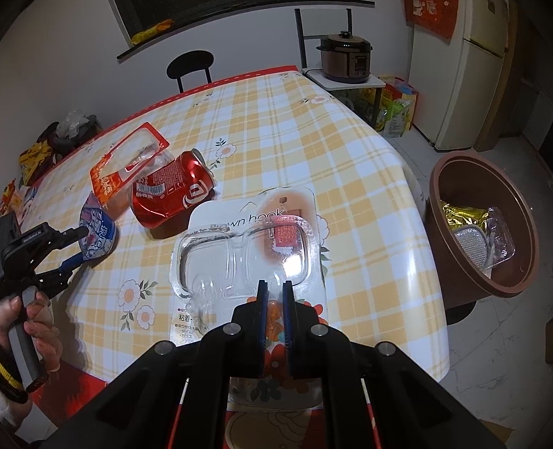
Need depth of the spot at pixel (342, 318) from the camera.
160mm
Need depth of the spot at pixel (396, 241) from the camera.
163mm
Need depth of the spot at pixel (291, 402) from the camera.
104mm
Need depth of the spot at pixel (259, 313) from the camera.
93mm
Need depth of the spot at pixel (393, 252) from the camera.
162mm
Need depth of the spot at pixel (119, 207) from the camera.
273mm
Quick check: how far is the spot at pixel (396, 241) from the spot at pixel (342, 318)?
76mm
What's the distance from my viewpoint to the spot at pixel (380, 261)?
165mm
